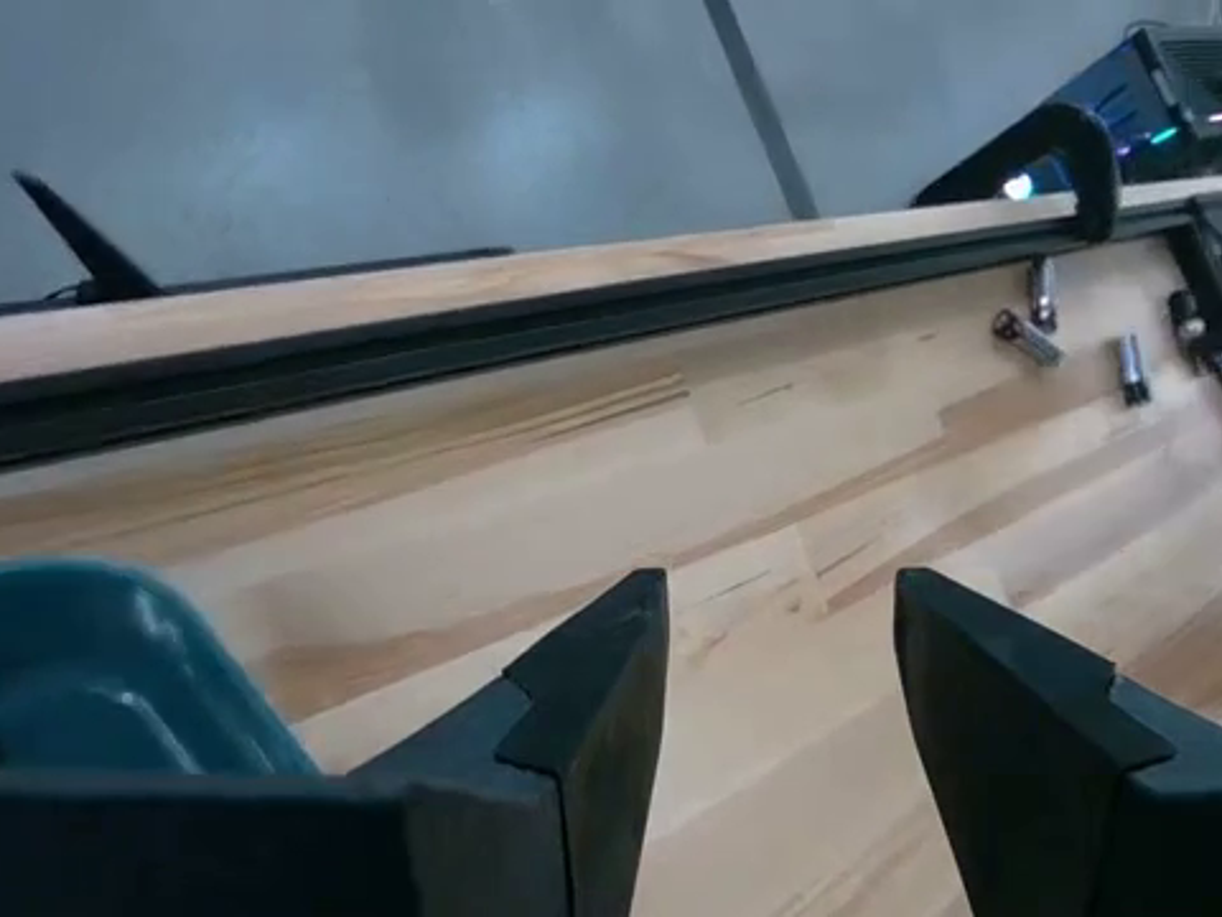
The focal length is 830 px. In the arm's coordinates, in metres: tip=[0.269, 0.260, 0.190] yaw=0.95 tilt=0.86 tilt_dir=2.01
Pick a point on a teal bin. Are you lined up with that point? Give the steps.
Teal bin: at (70, 673)
Going straight down, the gripper lands at: (454, 714)
Error right in the image ≈ -0.105 m
Error up in the image ≈ 0.006 m
Image right, in the arm's axes = (cos(yaw), sin(yaw)) = (cos(0.95), sin(0.95)) = (0.582, 0.813)
Image up, in the arm's axes = (-sin(yaw), cos(yaw)) = (-0.813, 0.582)
Move = error right · image right + error up · image up = -0.105 · (0.582, 0.813) + 0.006 · (-0.813, 0.582) = (-0.066, -0.082) m
New position = tip + move = (0.269, 0.260) + (-0.066, -0.082) = (0.203, 0.178) m
Distance to move = √((-0.066)² + (-0.082)²) = 0.105 m
Lined up (within 0.02 m)? 0.105 ≥ 0.02, so no
